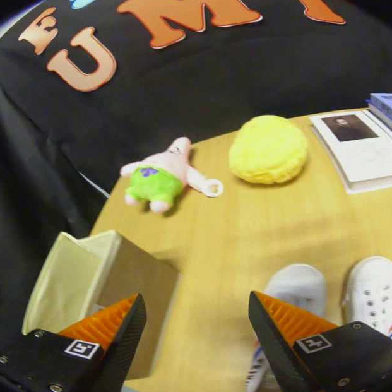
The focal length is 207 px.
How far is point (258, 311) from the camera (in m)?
0.11
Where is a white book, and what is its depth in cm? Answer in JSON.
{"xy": [363, 150], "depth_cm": 28.5}
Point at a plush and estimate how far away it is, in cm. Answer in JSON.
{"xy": [161, 175], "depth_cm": 44.6}
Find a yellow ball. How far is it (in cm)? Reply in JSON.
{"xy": [269, 150], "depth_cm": 32.1}
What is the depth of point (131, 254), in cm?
25.8
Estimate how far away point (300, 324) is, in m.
0.09
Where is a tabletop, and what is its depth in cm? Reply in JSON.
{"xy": [240, 241], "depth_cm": 35.5}
